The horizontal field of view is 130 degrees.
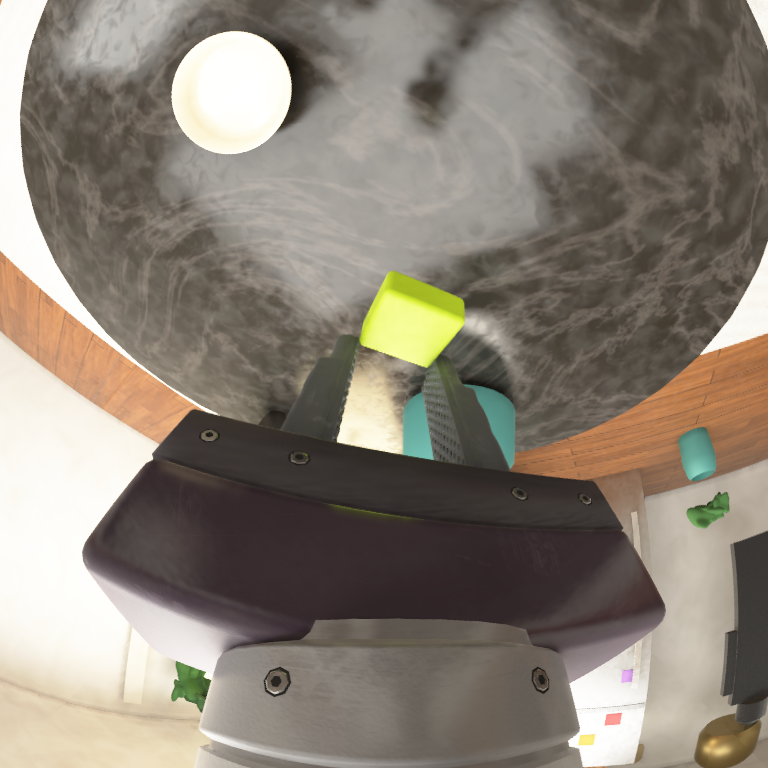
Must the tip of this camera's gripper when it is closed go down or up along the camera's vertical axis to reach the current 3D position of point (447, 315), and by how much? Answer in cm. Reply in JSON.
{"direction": "up", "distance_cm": 2.0}

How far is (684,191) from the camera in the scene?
10.53 inches

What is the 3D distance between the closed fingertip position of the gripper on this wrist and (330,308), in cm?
39.9

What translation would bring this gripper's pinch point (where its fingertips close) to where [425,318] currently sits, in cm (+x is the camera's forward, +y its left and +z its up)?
(-3.7, -1.4, 1.9)

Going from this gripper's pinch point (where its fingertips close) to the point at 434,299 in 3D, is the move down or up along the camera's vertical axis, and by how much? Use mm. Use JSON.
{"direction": "up", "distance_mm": 27}

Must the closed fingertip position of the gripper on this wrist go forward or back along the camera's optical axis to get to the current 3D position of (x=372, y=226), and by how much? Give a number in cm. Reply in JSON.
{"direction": "forward", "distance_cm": 23.4}

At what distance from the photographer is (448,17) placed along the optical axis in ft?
0.61

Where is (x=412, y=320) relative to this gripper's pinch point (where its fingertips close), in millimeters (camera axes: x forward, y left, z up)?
(-35, -9, 18)

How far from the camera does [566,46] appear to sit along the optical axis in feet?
0.60

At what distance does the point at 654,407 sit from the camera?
1427 millimetres

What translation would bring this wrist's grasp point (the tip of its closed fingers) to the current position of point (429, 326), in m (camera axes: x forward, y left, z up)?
(-0.033, -0.017, 0.016)

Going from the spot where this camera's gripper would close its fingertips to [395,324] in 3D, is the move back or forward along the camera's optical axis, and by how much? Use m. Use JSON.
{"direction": "back", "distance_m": 0.032}

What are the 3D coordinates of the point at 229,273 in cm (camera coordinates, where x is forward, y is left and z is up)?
(50.8, 26.0, 18.6)

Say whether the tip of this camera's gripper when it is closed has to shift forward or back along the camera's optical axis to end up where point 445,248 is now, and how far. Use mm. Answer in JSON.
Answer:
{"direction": "forward", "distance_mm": 248}

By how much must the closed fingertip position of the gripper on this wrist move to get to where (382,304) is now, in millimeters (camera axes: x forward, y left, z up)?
(-40, 5, 24)

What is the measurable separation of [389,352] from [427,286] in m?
0.04

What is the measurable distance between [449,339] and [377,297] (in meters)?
0.04

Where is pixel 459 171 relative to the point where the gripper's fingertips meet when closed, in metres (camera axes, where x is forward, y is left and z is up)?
(0.153, -0.085, 0.241)

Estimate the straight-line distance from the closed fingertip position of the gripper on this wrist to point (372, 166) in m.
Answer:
0.30

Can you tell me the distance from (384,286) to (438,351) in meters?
0.04
